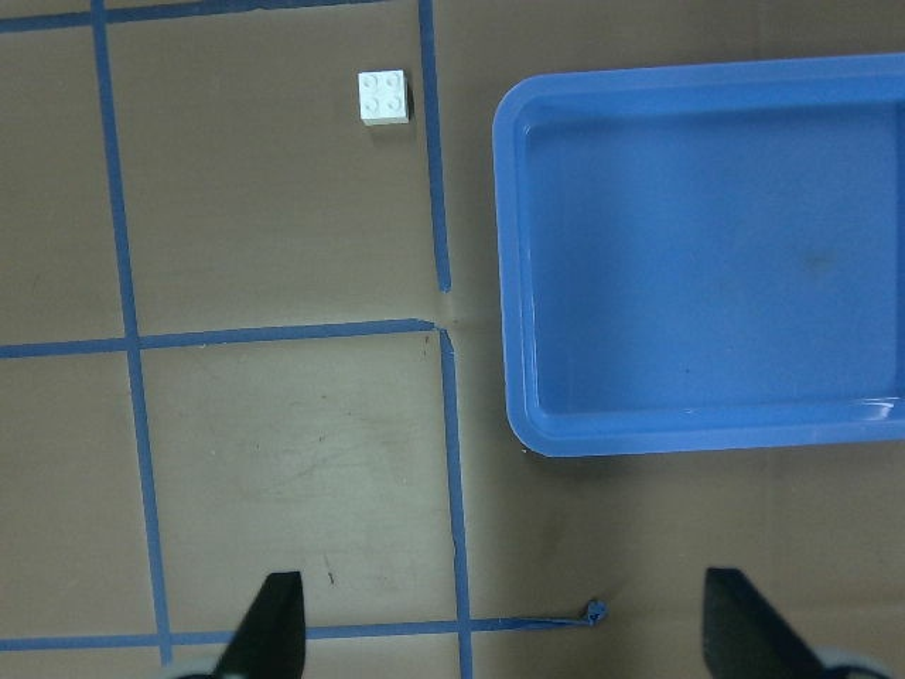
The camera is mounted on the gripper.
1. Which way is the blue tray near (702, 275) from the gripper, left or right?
Confirmed: right.
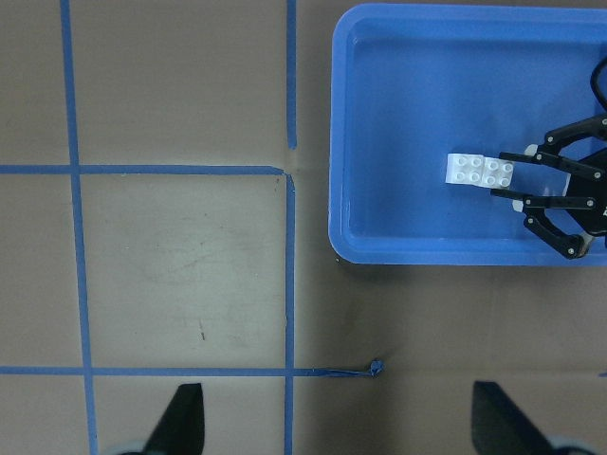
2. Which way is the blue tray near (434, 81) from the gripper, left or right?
Confirmed: right.
